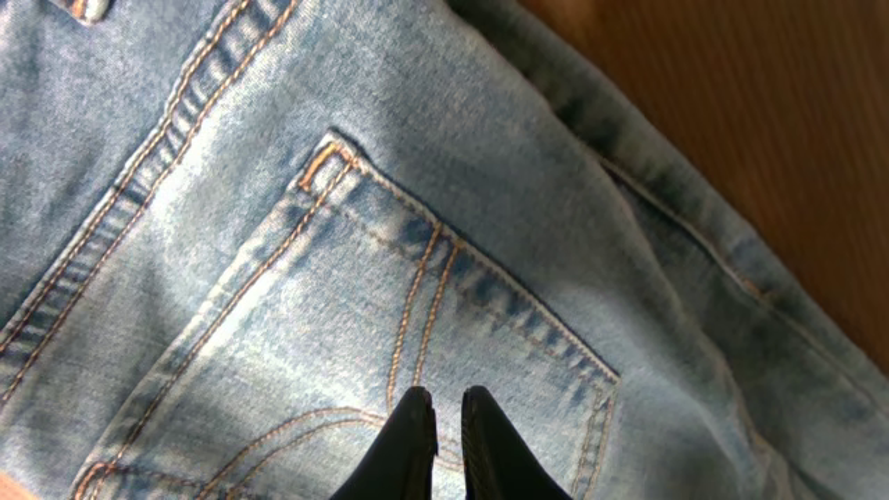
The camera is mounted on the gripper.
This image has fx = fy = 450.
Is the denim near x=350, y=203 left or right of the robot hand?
left
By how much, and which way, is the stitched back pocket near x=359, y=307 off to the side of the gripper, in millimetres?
left 22 millimetres
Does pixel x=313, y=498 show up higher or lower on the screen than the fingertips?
lower
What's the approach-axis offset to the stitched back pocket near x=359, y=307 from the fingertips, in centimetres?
2.8 centimetres
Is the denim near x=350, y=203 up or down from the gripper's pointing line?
up
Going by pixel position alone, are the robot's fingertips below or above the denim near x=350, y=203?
below
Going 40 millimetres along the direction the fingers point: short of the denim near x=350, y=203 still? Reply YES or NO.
NO
